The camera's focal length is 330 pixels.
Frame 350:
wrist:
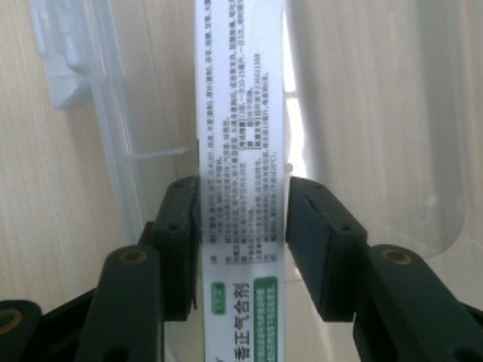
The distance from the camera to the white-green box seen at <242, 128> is 10 centimetres.
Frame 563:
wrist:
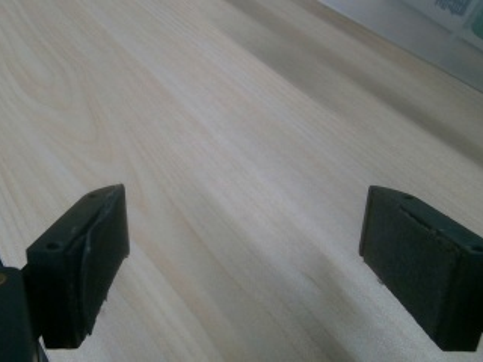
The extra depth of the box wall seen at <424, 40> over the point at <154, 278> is 4 centimetres.
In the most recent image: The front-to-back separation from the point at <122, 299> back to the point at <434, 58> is 4 centimetres.
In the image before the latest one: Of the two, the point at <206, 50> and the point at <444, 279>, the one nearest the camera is the point at <206, 50>.
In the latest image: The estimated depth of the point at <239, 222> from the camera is 14 centimetres.
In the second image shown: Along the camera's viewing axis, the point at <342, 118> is 16 centimetres out.
